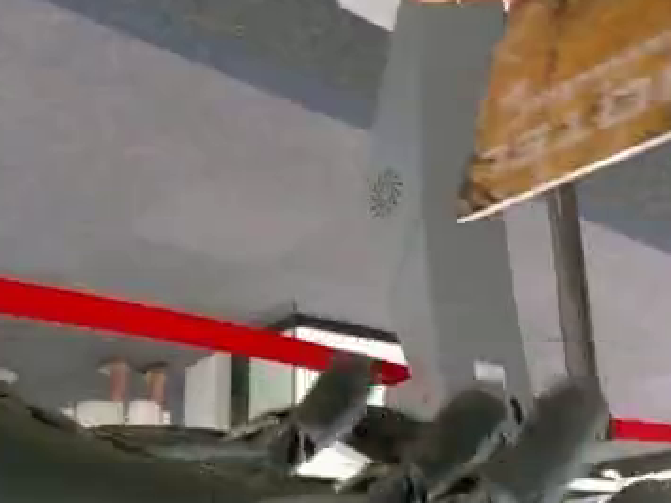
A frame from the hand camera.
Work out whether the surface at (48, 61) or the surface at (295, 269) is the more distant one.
surface at (295, 269)

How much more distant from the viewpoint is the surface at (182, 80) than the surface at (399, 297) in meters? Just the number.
0.64

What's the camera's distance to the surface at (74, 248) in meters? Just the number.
2.88

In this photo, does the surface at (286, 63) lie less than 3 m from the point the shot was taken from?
Yes.

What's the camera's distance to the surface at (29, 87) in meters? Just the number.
2.07

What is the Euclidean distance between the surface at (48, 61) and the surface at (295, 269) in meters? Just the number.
1.29

